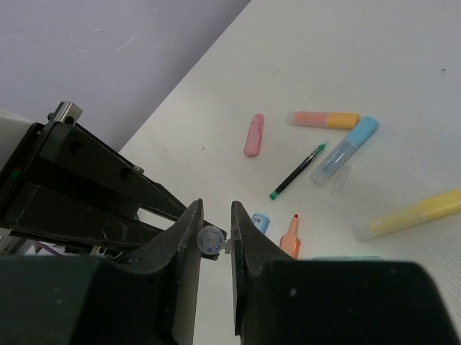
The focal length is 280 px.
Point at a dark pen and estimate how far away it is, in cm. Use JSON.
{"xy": [299, 171], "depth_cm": 43.2}
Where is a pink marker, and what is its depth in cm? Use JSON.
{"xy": [254, 134], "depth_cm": 50.3}
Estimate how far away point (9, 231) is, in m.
0.146
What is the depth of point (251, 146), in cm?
49.4
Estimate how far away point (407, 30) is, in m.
0.428
